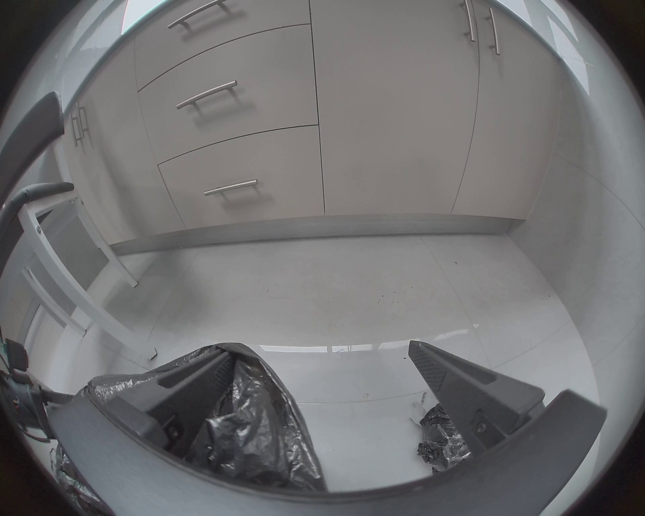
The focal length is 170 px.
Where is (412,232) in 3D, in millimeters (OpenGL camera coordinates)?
(306, 87, -552)

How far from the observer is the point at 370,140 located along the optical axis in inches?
12.86

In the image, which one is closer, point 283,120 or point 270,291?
point 283,120

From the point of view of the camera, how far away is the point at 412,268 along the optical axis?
44.5 centimetres

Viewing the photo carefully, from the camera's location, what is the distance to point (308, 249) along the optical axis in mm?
536

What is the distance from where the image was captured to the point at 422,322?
32.8 cm

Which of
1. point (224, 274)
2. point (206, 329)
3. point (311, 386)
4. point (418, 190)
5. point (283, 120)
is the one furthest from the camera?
point (224, 274)

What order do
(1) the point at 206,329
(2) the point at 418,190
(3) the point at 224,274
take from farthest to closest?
(3) the point at 224,274 > (2) the point at 418,190 > (1) the point at 206,329

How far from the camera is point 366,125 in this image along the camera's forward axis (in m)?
0.305

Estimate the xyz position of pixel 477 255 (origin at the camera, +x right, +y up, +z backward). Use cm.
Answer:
(51.9, 0.8, -46.2)

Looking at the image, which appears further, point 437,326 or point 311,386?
point 437,326

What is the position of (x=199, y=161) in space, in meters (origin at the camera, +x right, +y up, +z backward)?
(-0.305, 0.242, -0.343)

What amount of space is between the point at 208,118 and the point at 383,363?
62.2 centimetres

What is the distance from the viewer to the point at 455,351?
272 millimetres

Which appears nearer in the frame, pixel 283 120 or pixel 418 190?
pixel 283 120

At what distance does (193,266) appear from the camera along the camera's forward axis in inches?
20.19

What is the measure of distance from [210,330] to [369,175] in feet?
1.697

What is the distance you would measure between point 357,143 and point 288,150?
0.151 metres

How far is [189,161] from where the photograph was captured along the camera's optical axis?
33.9 centimetres

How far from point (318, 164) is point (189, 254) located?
0.573 m

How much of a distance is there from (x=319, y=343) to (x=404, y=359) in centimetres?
16.5

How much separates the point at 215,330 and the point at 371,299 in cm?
36.8

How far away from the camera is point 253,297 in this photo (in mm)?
408
